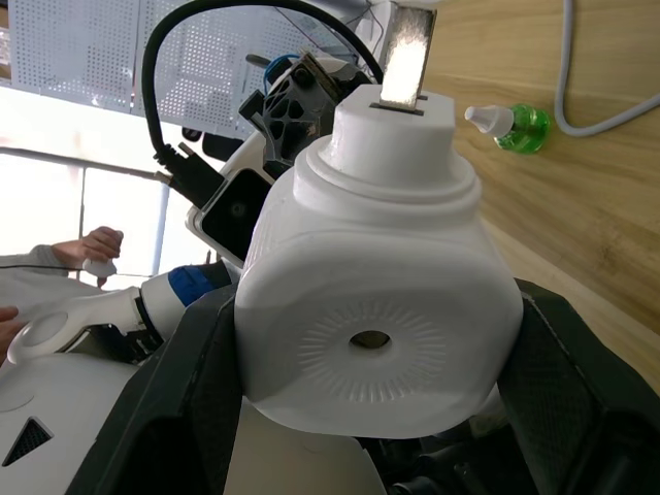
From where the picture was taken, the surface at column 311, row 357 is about 0.084 meters away.
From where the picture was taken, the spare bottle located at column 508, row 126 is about 0.368 meters away.
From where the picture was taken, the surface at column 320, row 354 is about 0.084 meters away.
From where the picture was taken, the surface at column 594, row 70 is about 0.336 meters away.
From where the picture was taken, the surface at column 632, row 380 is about 0.061 meters away.
